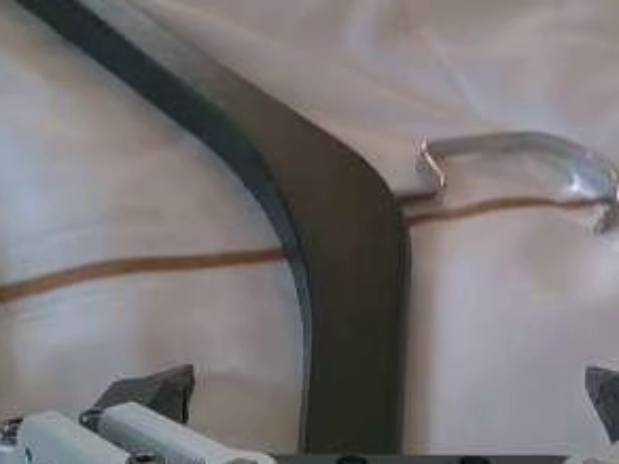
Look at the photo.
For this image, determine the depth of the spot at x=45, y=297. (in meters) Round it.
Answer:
0.24
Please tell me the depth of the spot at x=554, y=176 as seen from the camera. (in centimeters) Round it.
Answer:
31
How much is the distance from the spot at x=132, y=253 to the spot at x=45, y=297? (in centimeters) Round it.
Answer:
3
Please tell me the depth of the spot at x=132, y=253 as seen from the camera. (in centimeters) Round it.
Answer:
25
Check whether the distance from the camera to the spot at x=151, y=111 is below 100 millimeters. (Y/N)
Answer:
N
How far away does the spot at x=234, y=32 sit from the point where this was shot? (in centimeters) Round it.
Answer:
34
